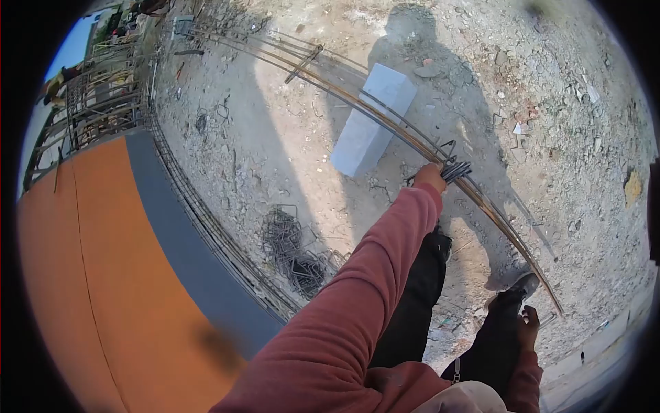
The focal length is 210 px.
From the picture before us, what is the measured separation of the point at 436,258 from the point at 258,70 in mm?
1227

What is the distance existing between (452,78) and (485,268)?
75.5cm

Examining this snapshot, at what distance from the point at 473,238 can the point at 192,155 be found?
7.021ft

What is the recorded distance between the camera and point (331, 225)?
1.01 m

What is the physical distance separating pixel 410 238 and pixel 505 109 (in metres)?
0.64

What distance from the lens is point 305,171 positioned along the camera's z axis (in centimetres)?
98.0

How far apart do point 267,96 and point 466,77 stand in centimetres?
91.3

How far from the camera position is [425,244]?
2.012ft

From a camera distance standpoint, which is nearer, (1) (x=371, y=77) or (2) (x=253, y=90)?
(1) (x=371, y=77)

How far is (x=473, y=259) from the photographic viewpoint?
2.433 feet

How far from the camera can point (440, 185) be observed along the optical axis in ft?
1.39

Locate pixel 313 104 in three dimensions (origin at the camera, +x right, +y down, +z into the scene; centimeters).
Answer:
(-11.9, -46.8, 83.8)

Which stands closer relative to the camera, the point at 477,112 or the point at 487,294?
the point at 477,112

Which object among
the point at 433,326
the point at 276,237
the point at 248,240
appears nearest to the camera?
the point at 433,326

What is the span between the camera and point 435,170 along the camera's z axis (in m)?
0.43

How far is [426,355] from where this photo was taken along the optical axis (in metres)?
1.05

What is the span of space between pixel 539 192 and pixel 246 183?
1520 mm

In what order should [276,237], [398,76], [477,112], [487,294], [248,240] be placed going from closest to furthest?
[398,76], [477,112], [487,294], [276,237], [248,240]

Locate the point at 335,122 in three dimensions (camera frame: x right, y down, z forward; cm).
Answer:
(-2.2, -37.0, 82.6)

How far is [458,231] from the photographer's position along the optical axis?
73.8cm

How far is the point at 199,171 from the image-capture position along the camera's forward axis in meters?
1.52

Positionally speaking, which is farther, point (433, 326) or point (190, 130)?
point (190, 130)

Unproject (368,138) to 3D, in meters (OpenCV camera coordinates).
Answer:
(0.080, -0.210, 0.585)
